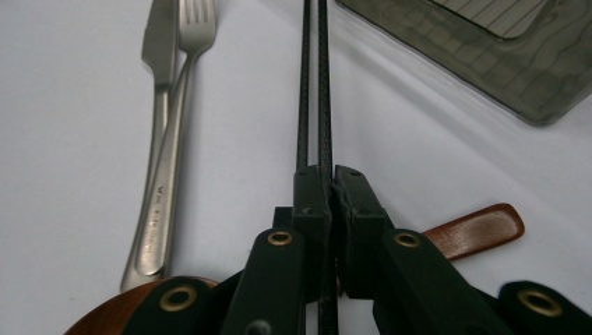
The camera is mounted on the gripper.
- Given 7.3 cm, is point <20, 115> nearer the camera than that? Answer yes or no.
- no
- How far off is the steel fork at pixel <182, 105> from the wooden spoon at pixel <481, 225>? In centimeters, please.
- 15.3 cm
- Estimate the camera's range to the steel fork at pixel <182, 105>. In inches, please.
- 6.4 in
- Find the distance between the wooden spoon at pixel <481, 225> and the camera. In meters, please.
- 0.122 m
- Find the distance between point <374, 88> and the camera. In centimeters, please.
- 16.3 cm
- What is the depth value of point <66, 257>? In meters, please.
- 0.136 m
